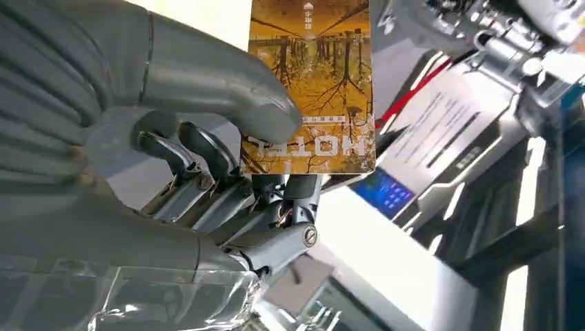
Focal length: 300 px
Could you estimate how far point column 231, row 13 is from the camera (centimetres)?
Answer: 49.1 centimetres
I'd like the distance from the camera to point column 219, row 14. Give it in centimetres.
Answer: 47.1 centimetres
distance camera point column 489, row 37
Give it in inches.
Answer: 68.3 inches
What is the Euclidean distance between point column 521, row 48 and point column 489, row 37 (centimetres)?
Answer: 18.0 centimetres
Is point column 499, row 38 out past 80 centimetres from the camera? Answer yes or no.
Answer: Yes
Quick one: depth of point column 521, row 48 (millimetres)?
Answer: 1661 millimetres
